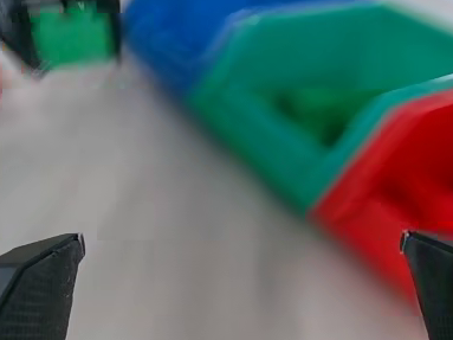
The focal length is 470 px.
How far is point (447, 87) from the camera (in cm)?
24.1
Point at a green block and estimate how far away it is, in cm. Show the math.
Pixel: (72, 37)
Edges: (35, 42), (109, 30)
Apparent size = √((109 − 35)² + (42 − 30)²) = 75 px
True size ≈ 3.4 cm
Distance from the camera = focal length × true size ÷ apparent size = 470 × 3.4 ÷ 75 = 21.3 cm
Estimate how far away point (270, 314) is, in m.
0.218
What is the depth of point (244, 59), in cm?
28.9
